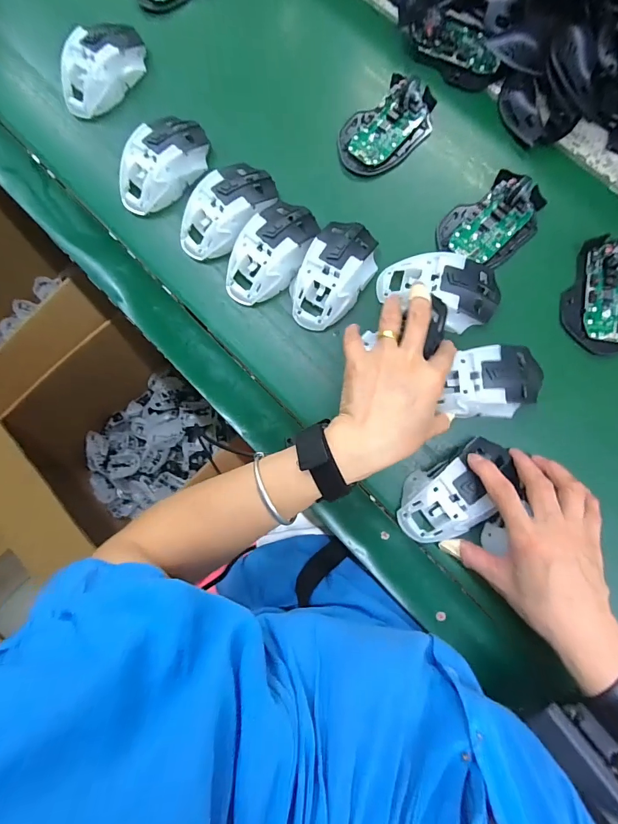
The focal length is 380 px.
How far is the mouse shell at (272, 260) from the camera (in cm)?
39.3
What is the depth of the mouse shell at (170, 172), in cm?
41.5
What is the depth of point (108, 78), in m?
0.42
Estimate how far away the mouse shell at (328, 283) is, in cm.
38.7
